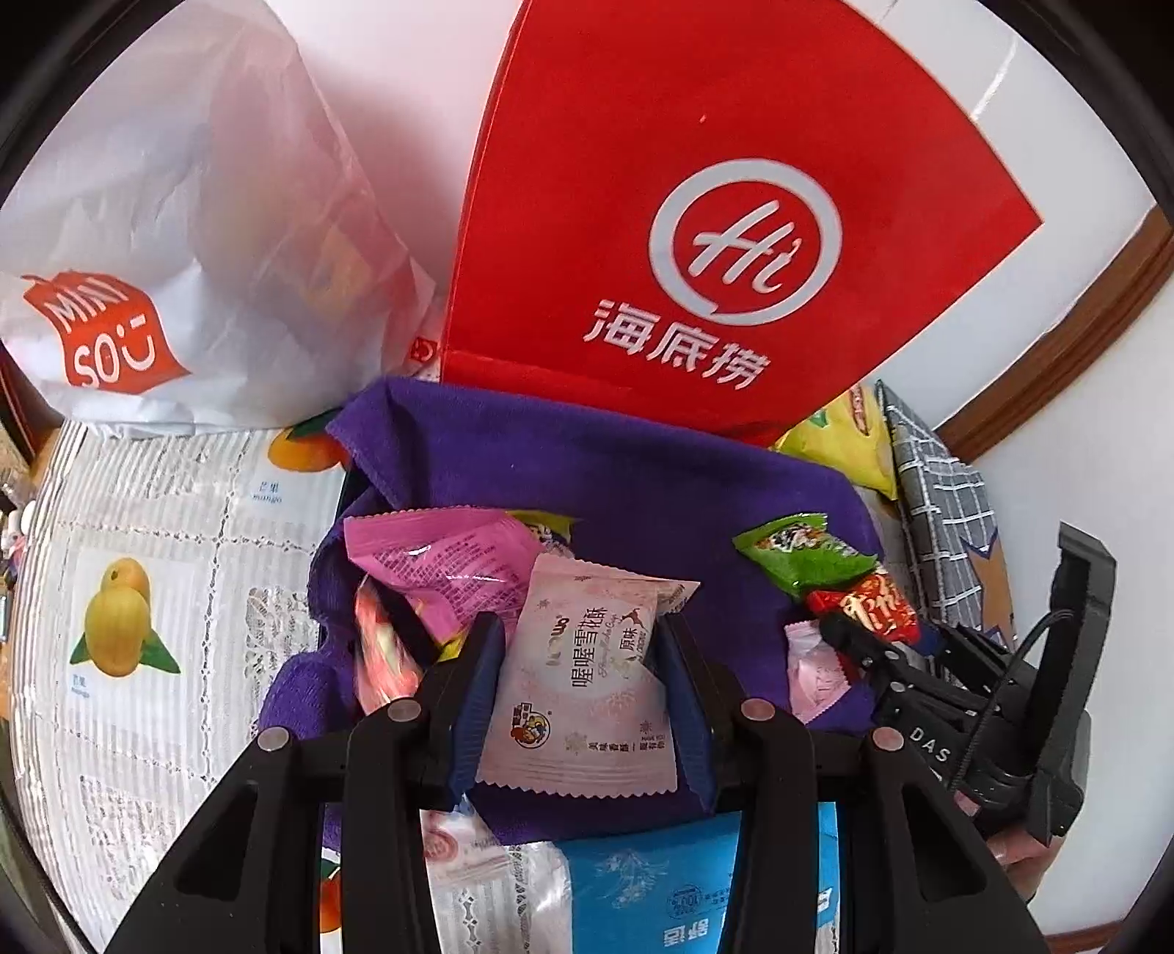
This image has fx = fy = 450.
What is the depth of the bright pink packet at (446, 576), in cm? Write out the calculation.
Real span ≈ 4.8 cm
Edge pixels: (441, 508), (452, 638)
Apparent span = √((452 − 441)² + (638 − 508)²) = 130 px
Distance from the camera = focal length × real span / apparent span = 450 × 4.8 / 130 = 16.6 cm
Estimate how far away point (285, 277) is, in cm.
12.9
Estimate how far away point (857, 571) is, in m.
0.22
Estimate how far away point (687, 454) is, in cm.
26.4
